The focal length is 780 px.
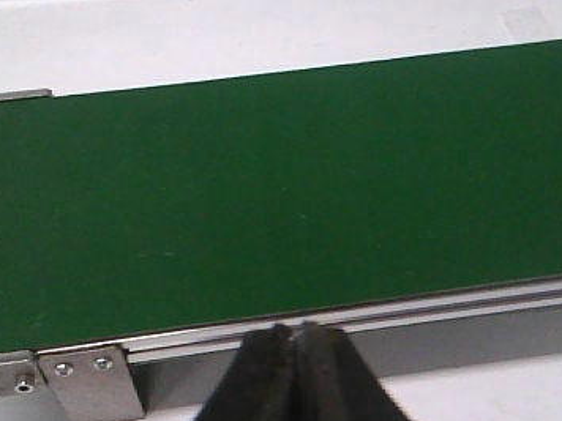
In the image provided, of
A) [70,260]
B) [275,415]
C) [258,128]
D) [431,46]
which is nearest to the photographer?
[275,415]

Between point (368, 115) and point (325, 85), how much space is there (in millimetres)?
31

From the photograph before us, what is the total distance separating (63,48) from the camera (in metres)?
0.54

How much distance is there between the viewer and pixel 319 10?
0.56 meters

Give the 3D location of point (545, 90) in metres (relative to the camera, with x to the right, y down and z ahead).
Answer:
(0.137, -0.062, 0.401)

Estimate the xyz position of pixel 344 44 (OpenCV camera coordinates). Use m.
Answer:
(0.044, -0.114, 0.533)

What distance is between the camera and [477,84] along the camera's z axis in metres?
0.41

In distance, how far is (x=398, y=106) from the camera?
39.8 cm

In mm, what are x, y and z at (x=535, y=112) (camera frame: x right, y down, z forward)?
(128, -49, 391)

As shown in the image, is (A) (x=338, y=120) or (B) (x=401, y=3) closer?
(A) (x=338, y=120)

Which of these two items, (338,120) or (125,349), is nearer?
(125,349)

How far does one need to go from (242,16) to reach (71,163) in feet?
0.73

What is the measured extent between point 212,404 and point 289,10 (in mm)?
495

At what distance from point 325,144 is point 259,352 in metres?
0.28

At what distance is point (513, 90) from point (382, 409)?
0.34 meters

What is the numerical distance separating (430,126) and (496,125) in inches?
1.29

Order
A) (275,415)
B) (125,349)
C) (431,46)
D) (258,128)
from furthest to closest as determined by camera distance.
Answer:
(431,46) → (258,128) → (125,349) → (275,415)

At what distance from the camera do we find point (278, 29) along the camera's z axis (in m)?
0.54

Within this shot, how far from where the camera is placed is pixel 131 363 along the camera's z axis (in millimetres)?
330

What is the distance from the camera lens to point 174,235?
0.35m

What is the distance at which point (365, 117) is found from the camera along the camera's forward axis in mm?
393

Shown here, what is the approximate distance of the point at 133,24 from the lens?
0.55m

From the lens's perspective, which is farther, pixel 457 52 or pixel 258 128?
pixel 457 52
